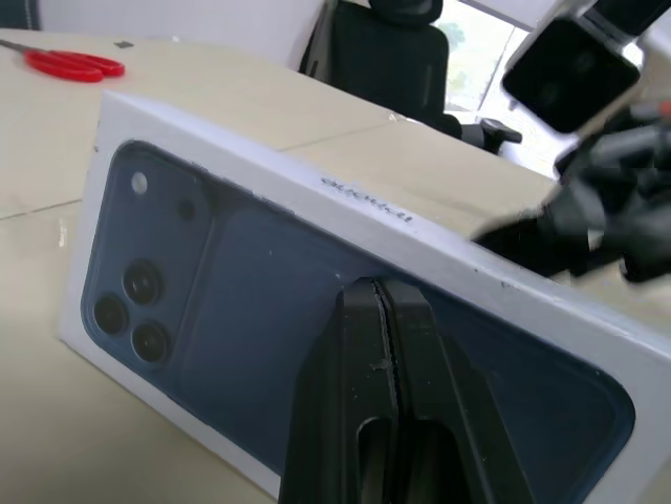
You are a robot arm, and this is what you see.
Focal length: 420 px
**Question:** camera to the surface at (446, 272) distance pls
**Answer:** About 10.1 centimetres.

**Question:** camera to the surface at (268, 317) distance pls
**Answer:** About 12.1 centimetres.

**Question:** camera to the surface at (610, 63) distance pls
**Answer:** About 16.0 centimetres.

**Question:** camera to the surface at (424, 270) distance pls
**Answer:** About 10.3 centimetres.

